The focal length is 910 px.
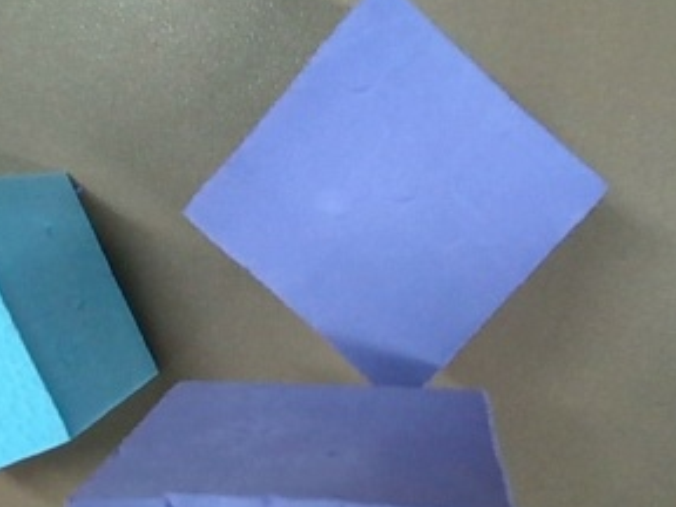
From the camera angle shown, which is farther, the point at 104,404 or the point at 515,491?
the point at 515,491

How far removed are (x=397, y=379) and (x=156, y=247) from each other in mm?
92

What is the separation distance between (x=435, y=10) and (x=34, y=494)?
6.81 inches

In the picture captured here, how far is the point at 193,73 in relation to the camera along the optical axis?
241mm

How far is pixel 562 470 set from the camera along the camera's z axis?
0.242 meters

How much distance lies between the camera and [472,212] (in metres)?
0.177

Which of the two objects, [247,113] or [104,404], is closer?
[104,404]

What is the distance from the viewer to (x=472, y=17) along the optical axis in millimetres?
233

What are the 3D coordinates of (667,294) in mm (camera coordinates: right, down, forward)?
(86, 11, 235)

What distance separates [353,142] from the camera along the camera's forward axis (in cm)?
17.8

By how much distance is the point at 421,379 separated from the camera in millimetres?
183

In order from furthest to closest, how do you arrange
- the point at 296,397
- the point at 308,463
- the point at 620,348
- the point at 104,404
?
the point at 620,348
the point at 104,404
the point at 296,397
the point at 308,463

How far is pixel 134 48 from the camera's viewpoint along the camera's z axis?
24.2 cm

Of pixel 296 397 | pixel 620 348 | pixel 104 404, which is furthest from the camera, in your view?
pixel 620 348

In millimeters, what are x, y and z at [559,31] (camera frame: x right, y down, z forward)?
(56, -55, 231)

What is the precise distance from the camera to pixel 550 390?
9.46 inches

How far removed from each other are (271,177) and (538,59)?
8.9cm

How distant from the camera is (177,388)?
16.0 cm

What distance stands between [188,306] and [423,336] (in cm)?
8.9

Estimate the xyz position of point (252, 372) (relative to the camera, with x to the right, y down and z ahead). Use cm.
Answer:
(-2.3, 3.3, 24.8)

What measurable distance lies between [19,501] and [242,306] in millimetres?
88

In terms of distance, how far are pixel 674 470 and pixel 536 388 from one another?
0.044m

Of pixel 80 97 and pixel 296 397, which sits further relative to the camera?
pixel 80 97
